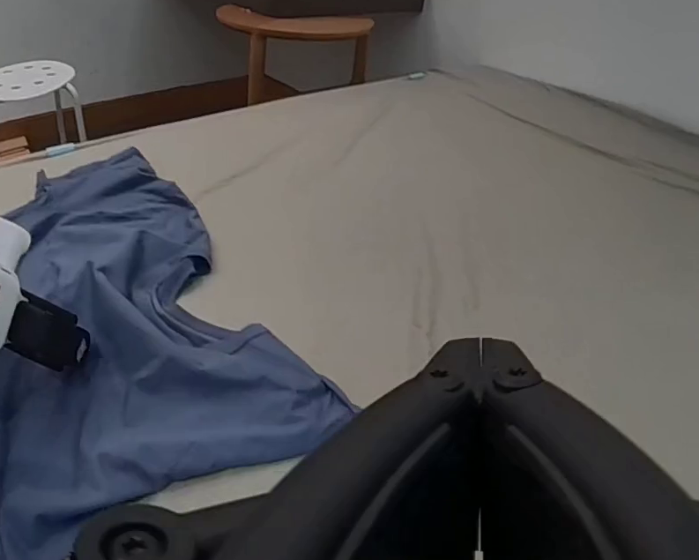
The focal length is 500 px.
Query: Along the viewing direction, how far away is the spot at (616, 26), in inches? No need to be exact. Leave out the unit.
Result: 41
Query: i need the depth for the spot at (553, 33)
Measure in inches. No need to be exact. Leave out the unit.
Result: 47
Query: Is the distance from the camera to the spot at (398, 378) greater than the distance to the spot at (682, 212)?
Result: No
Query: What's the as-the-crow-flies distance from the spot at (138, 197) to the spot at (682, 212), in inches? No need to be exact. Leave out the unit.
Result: 34
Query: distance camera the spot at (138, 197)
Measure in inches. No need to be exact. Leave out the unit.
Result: 26
